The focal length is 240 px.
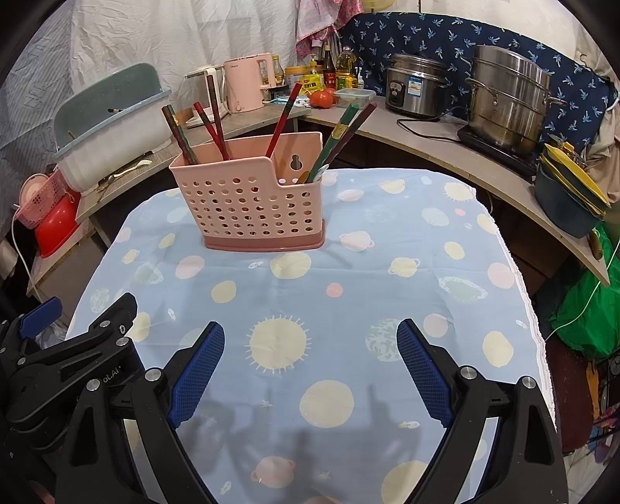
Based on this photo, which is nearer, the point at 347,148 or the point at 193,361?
the point at 193,361

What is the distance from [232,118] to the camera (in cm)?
71.4

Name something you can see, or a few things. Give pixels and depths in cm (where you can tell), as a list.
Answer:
- chopsticks (213, 128): 26.1 cm
- steel steamer pot (508, 97)
- rice cooker (417, 85): 63.7 cm

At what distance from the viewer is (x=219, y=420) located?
189 millimetres

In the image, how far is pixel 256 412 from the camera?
0.20 metres

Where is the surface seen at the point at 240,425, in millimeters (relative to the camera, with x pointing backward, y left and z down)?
(-187, 69, 160)

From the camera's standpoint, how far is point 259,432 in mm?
183

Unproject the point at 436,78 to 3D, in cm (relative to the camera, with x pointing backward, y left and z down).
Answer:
(-59.9, -45.7, -67.1)

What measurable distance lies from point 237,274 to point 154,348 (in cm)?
15.2

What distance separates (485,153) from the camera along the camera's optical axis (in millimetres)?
539

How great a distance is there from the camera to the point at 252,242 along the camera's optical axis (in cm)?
33.3

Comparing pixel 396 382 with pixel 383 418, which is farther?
pixel 396 382

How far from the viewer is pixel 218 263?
0.33 m

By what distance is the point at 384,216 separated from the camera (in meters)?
0.36

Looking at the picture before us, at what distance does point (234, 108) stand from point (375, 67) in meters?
0.82

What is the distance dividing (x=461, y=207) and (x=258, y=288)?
1.194 ft

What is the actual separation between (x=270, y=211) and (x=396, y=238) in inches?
7.08

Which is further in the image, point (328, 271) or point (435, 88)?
point (435, 88)
